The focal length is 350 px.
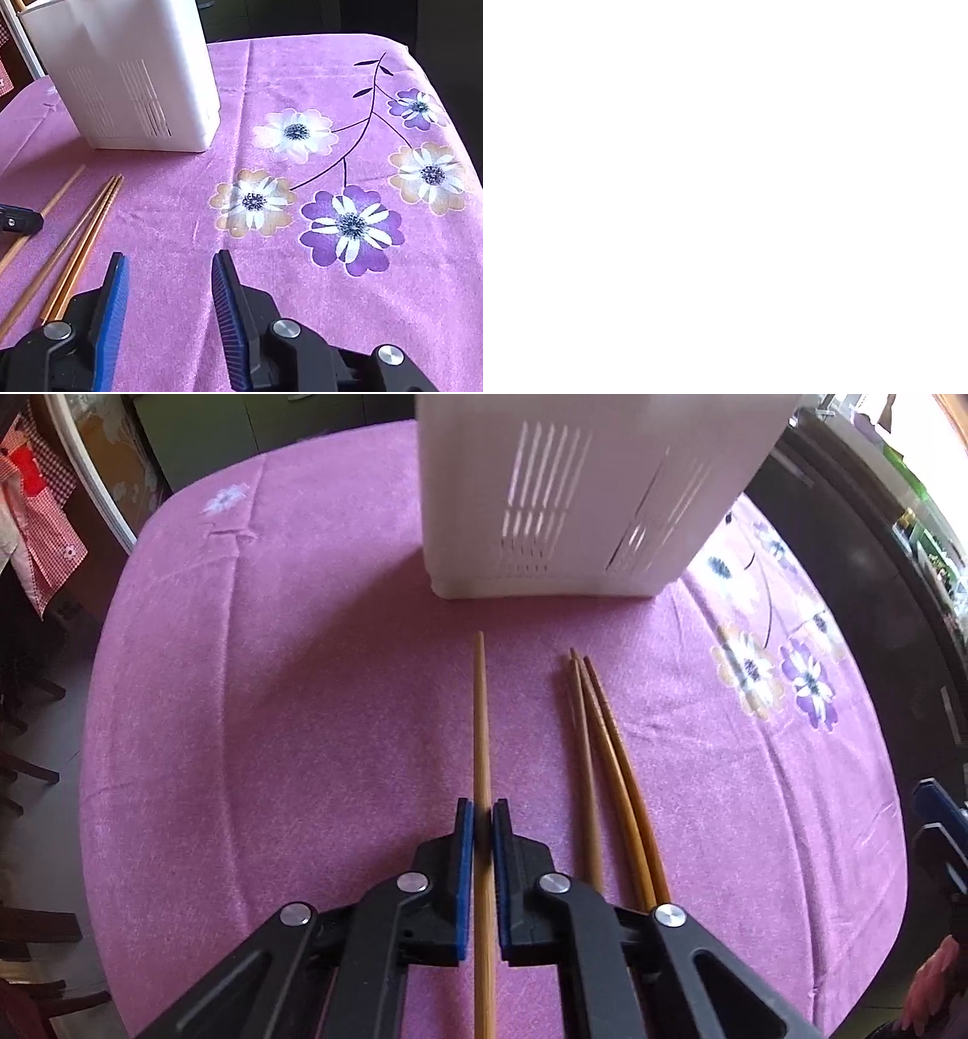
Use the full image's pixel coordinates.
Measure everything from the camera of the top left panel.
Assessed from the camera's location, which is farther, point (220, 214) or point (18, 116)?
point (18, 116)

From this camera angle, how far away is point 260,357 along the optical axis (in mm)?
78

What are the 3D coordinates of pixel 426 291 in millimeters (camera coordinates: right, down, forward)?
(115, 58, 189)

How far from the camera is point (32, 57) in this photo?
106.9 centimetres

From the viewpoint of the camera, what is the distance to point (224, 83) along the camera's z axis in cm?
38.3

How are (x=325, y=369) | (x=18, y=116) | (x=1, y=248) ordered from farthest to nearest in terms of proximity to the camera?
(x=18, y=116)
(x=1, y=248)
(x=325, y=369)

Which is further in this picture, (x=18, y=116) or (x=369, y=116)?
(x=18, y=116)

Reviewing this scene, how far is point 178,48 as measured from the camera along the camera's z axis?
0.23 m

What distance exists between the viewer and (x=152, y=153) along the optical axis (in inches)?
12.36

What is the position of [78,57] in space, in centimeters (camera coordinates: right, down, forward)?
(-12.7, -11.2, 24.4)

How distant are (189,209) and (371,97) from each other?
212mm

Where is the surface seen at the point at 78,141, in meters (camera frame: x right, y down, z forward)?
(-0.175, -0.059, 0.348)

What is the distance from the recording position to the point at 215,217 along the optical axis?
0.25m

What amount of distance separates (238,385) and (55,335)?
0.04 metres

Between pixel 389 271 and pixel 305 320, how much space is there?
61mm

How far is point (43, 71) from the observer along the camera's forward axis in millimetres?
1139

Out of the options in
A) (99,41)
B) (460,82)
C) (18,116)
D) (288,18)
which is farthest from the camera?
(288,18)

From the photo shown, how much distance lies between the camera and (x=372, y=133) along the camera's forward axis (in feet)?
0.95

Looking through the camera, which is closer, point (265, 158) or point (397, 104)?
point (265, 158)

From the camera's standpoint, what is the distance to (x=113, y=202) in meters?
0.28

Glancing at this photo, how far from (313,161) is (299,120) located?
5.5 centimetres

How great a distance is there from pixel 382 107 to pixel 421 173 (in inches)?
3.55

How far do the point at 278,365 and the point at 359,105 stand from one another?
0.29 meters
